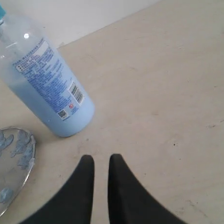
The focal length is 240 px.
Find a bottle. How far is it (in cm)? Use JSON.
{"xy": [47, 88], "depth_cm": 33.0}
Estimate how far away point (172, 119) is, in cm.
32.6
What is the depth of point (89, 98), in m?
0.405
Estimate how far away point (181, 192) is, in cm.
25.5
